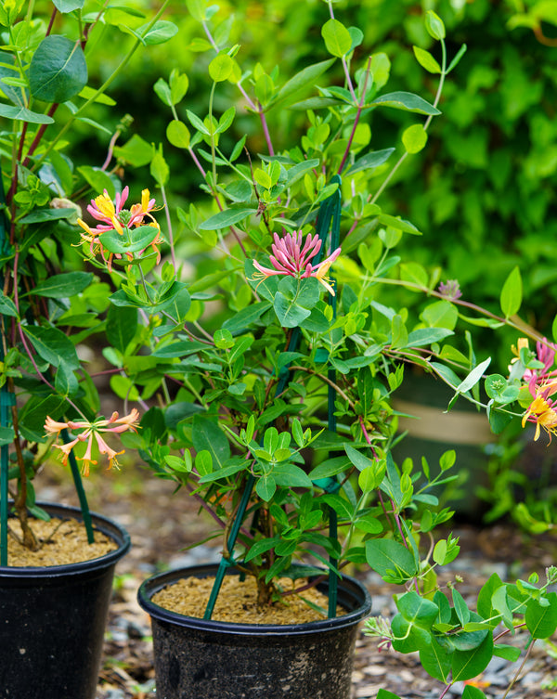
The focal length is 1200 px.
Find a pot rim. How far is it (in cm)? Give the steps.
Pixel: (251, 628)
Opposite edges: (137, 599), (368, 614)
Apparent size = √((368 - 137)² + (614 - 599)²) = 231 px
Real size ≈ 23.9 cm
Distance = focal length · real size / apparent size = 1200 · 23.9 / 231 = 124.2 cm
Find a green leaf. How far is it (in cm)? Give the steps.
Pixel: (406, 103)
Opposite edges: (375, 97), (438, 110)
Apparent size = √((438 - 375)² + (110 - 97)²) = 64 px
Real size ≈ 6.6 cm
Distance = focal length · real size / apparent size = 1200 · 6.6 / 64 = 123.8 cm
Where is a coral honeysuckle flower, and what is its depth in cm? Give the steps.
Pixel: (90, 434)
Opposite edges: (53, 445), (136, 428)
Apparent size = √((136 - 53)² + (445 - 428)²) = 85 px
Real size ≈ 7.9 cm
Distance = focal length · real size / apparent size = 1200 · 7.9 / 85 = 111.5 cm
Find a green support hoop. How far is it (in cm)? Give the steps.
Pixel: (326, 483)
Opposite edges: (207, 616), (337, 174)
Apparent size = √((337 - 207)² + (616 - 174)²) = 461 px
Real size ≈ 47.9 cm
Distance = focal length · real size / apparent size = 1200 · 47.9 / 461 = 124.7 cm
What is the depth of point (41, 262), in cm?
143.8
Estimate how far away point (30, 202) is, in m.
1.287
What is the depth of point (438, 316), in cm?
132.4
